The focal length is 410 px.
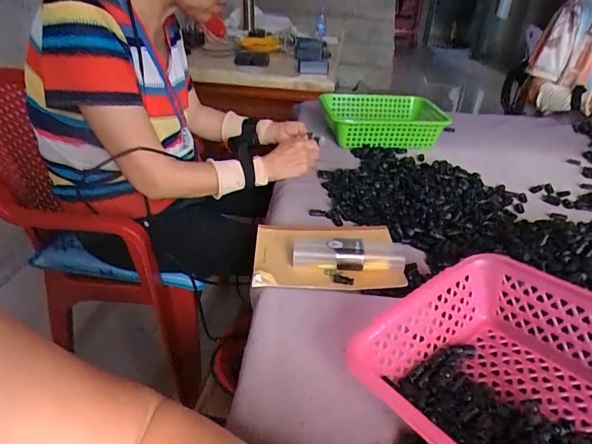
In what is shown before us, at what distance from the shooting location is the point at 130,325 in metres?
0.855

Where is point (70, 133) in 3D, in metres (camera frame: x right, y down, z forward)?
(-0.381, -0.149, 0.719)

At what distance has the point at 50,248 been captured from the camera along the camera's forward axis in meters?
0.826

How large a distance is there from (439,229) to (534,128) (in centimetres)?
67.8

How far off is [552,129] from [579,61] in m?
0.254

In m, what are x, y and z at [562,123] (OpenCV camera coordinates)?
(0.762, -0.281, 1.132)

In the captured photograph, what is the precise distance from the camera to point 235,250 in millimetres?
829

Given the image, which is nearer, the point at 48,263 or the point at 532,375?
the point at 532,375

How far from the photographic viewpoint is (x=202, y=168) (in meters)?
0.713

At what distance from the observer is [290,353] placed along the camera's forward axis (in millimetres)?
440

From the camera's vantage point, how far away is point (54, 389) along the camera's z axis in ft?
0.857

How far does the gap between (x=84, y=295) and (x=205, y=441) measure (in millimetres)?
632

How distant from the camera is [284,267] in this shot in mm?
582

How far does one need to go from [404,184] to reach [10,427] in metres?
0.641

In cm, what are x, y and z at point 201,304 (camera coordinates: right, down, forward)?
(-19.4, 17.1, 86.2)

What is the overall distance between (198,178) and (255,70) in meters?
1.065

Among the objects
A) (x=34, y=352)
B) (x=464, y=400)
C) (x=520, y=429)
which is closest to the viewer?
(x=34, y=352)

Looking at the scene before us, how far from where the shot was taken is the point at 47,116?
71.6cm

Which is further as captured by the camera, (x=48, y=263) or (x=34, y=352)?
(x=48, y=263)

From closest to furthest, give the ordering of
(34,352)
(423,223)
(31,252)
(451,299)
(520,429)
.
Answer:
(34,352)
(520,429)
(451,299)
(423,223)
(31,252)

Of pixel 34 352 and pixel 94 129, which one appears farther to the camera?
pixel 94 129

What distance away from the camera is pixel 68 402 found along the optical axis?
267 mm

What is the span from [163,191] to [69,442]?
0.498 meters
